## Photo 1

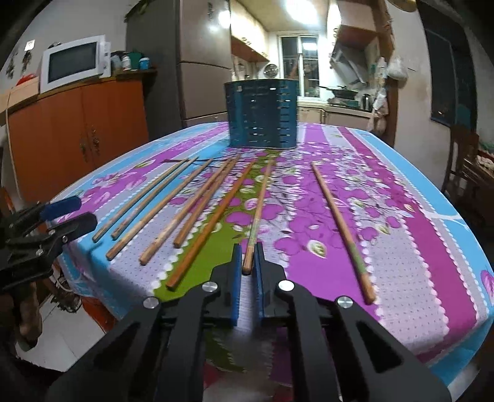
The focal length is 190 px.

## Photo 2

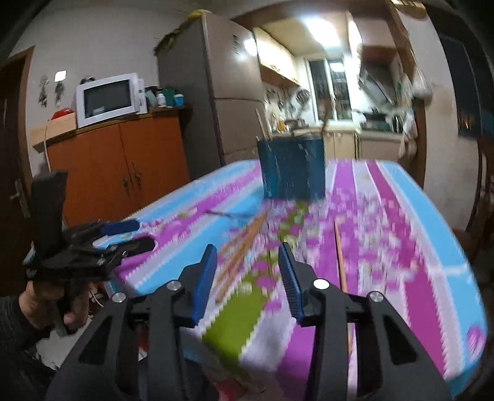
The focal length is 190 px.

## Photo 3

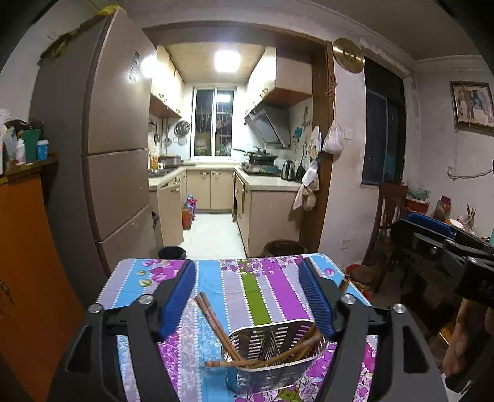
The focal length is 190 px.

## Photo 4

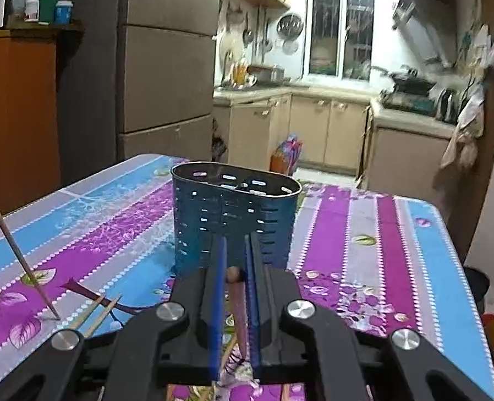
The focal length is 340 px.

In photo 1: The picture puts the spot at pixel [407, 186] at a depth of 212 millimetres.
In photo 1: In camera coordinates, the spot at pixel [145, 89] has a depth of 955 millimetres.
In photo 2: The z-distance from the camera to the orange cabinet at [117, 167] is 788 millimetres.
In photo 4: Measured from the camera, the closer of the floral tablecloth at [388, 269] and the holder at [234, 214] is the holder.
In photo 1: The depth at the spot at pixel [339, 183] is 224 millimetres.
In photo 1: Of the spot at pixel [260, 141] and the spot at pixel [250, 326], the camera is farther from the spot at pixel [260, 141].
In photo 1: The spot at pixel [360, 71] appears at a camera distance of 1529 millimetres.
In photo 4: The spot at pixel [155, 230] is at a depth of 544 millimetres.
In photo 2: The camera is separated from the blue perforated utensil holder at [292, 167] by 383 millimetres.
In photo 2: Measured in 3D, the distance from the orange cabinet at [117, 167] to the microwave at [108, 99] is 375 millimetres.
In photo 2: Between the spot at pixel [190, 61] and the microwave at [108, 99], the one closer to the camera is the microwave at [108, 99].
